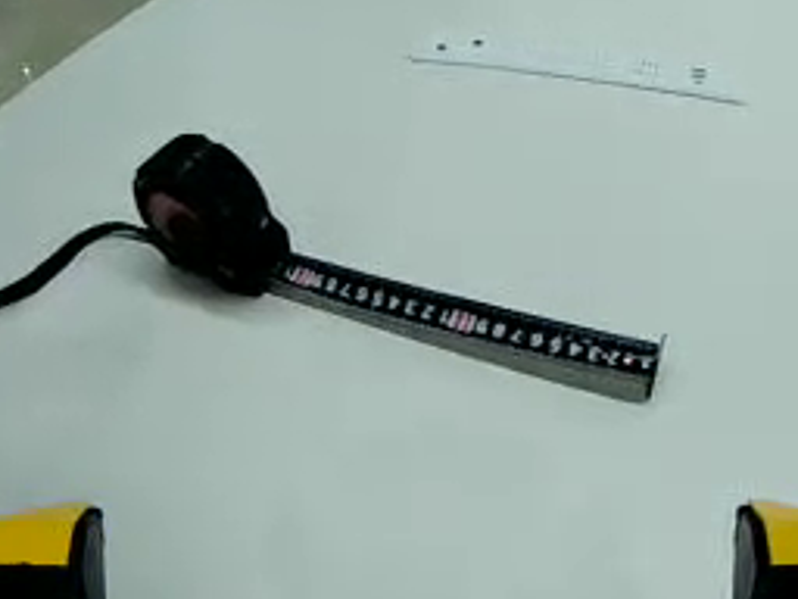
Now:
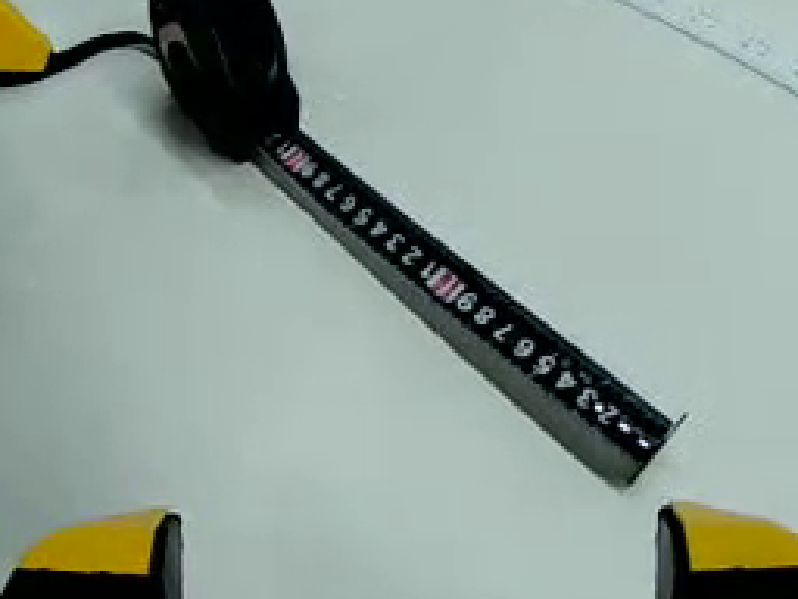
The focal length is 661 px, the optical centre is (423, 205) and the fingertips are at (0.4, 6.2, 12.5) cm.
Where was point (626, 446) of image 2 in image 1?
[635, 371]
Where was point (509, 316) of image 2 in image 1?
[516, 323]
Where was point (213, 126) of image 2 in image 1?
[224, 274]
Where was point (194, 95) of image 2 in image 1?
[198, 255]
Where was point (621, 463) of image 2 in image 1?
[635, 385]
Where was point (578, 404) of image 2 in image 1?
[590, 359]
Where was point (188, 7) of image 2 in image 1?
[183, 187]
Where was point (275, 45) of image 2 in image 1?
[258, 196]
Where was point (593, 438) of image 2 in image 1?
[609, 377]
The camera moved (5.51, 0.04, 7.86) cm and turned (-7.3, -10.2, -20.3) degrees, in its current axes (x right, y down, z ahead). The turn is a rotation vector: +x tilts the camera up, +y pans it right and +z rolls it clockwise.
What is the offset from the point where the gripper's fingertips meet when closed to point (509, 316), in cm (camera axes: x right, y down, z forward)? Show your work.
Same point in image 1: (516, 323)
Lens distortion: small
Corrected for the turn = (516, 323) rotated by (7.3, 10.2, 20.3) degrees = (602, 288)
Shift in x = 602 − 509 = 93 px
Pixels from centre = 602 − 423 = 179 px
Depth = (focal length × move right − pixels from centre × move ahead) ÷ shift = (661 × 5.51 − 179 × 7.86) ÷ 93 = (3642.11 − 1406.94) ÷ 93 = 2235.17 ÷ 93 = 24.0 cm
Right of the camera = (x − centre x) × depth ÷ focal length = (509 − 423) × 24.0 ÷ 661 = 3.1 cm
Down from the camera = (y − centre y) × depth ÷ focal length = (316 − 205) × 24.0 ÷ 661 = 4.0 cm
From the fingertips = (right, down, depth) − fingertips = (3.1, 4.0, 24.0) − (0.4, 6.2, 12.5) = (2.7, -2.2, 11.5) cm
Would closing now pinch that exact spot? no
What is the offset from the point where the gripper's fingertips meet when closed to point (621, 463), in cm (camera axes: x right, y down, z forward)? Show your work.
Same point in image 1: (635, 385)
Lens distortion: too large to triangulate
Estimated depth ≈ 20.6 cm
Right of the camera ≈ 6.7 cm
Down from the camera ≈ 8.8 cm
From the fingertips = (right, down, depth) − fingertips = (6.7, 8.8, 20.6) − (0.4, 6.2, 12.5) = (6.3, 2.6, 8.1) cm
Would closing now pinch that exact spot? no
